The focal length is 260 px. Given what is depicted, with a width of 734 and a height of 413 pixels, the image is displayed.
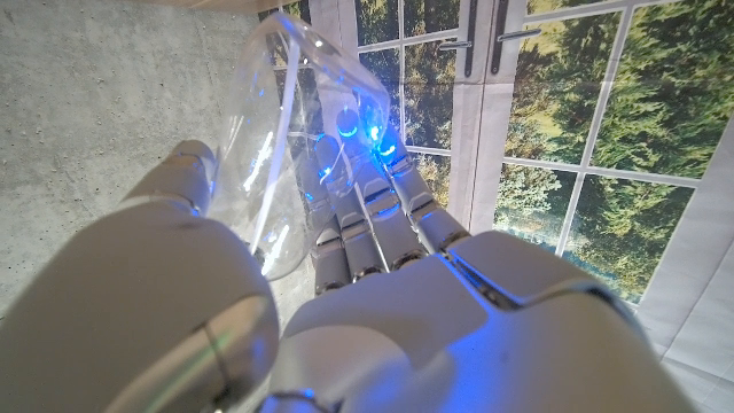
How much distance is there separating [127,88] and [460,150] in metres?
0.74

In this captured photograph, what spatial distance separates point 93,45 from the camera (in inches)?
20.78

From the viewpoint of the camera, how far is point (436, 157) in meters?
0.56

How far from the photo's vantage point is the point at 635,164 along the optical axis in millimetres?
361

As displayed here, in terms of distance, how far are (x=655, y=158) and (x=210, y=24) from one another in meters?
0.94

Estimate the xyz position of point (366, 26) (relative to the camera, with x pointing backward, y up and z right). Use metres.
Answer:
(-0.550, 0.365, 0.011)

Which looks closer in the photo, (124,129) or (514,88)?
(514,88)

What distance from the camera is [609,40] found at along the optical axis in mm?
337

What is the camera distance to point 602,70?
35.0cm

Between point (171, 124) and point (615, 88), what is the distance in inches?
34.99

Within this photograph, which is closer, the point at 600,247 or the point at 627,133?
the point at 627,133

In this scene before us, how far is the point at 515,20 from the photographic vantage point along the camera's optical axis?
15.29 inches

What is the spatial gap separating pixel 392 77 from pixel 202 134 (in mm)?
541

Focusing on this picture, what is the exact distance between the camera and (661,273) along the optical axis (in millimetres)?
382

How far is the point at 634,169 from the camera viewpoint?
0.36 metres

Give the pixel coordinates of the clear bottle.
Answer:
[278, 126]

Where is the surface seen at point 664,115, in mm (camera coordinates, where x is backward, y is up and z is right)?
(-329, 114, 388)

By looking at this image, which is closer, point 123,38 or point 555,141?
point 555,141
